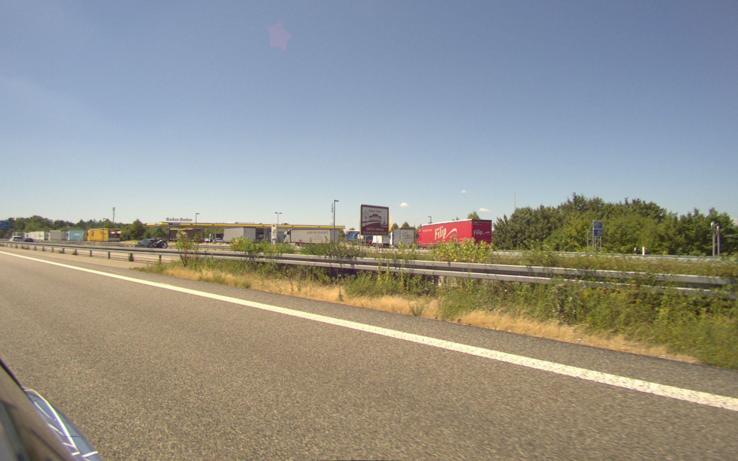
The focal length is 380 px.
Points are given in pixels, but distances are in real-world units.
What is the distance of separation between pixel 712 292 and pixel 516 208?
1900 inches

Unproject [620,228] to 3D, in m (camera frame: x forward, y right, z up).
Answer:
(38.73, 25.99, 0.08)

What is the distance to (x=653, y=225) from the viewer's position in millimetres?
37298

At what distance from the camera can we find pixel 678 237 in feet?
114

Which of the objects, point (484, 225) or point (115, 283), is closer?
point (115, 283)

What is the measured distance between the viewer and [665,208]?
44.8 meters

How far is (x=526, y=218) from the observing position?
48.7 meters

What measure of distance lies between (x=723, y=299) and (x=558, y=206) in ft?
168

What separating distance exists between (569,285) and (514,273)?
1.02 m

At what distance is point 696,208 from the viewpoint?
35.3 m

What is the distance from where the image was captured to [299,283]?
11.3 m

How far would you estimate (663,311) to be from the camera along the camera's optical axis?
226 inches

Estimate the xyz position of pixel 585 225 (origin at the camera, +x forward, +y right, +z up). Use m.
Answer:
(41.17, 23.85, 0.35)

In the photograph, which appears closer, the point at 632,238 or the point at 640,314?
the point at 640,314

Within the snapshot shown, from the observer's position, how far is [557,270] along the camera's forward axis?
679 cm

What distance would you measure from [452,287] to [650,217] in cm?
3996

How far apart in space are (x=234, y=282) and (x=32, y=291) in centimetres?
518

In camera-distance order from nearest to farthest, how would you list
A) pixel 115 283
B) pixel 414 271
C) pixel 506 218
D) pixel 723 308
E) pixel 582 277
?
pixel 723 308
pixel 582 277
pixel 414 271
pixel 115 283
pixel 506 218

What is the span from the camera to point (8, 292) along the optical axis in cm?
1003

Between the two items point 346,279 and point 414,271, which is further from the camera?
point 346,279

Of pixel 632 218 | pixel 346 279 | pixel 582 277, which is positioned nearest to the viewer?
pixel 582 277

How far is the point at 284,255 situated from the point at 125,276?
6447mm

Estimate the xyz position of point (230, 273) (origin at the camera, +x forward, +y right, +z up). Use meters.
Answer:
(12.39, -4.28, -1.40)
